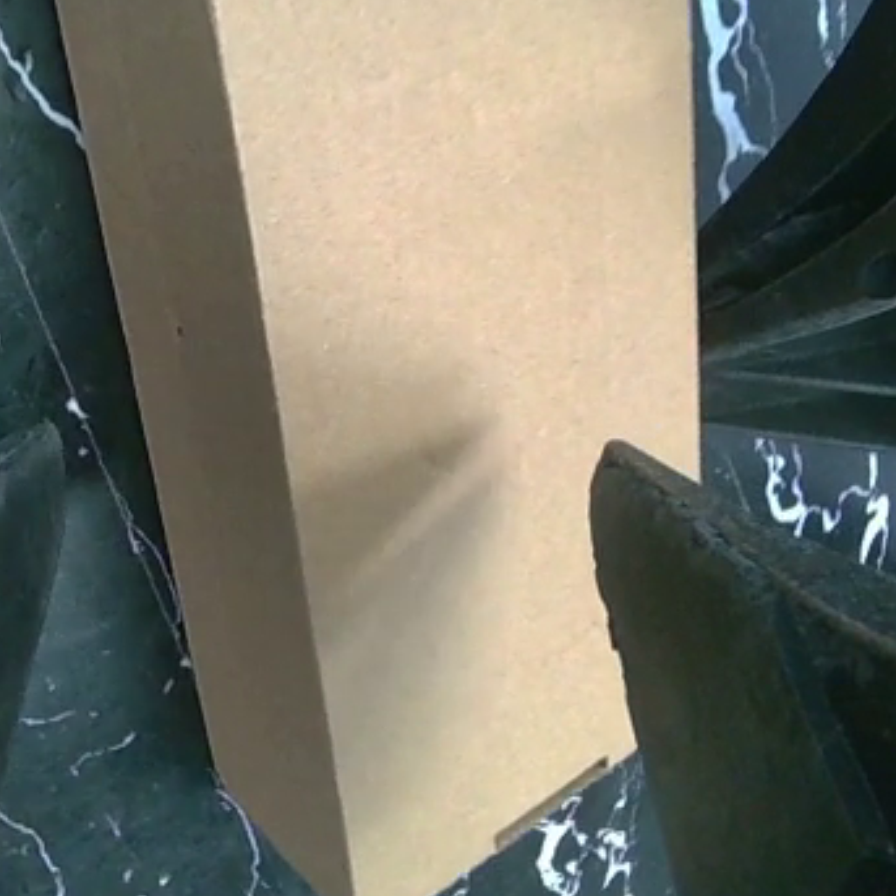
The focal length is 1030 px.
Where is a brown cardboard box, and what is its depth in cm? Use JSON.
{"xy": [372, 1], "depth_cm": 13.5}
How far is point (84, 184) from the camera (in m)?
0.171
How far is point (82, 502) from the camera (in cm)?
18.1
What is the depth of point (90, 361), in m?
0.178
